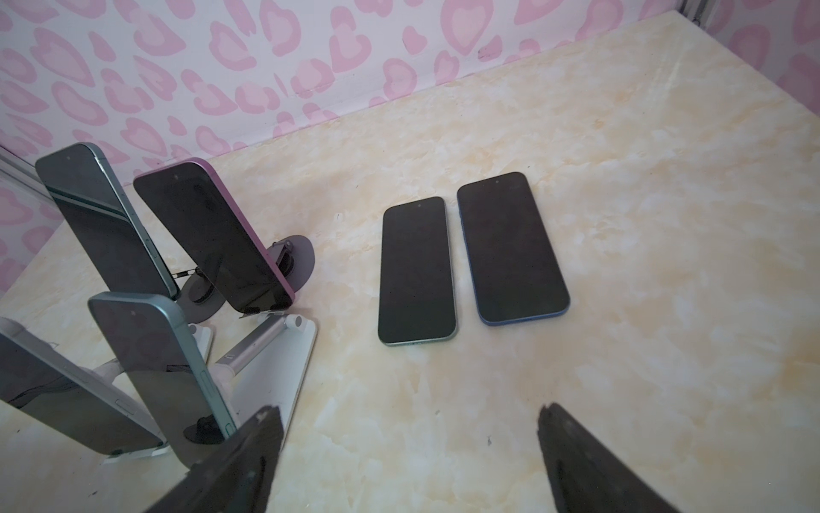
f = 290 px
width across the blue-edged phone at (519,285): 7 cm
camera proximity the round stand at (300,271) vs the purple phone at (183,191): the purple phone
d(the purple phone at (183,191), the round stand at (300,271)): 13 cm
